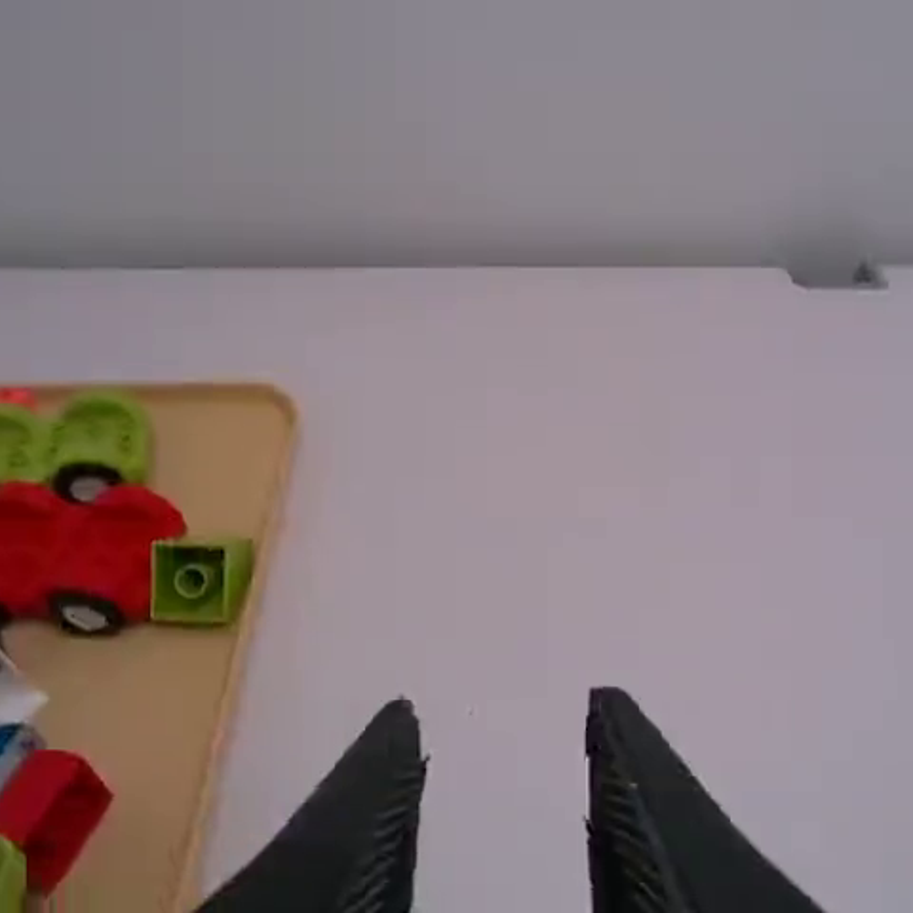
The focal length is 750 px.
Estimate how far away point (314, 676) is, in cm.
29.4
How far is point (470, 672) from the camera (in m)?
0.296
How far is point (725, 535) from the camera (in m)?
0.350
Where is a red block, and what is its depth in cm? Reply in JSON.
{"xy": [54, 803], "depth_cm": 22.9}
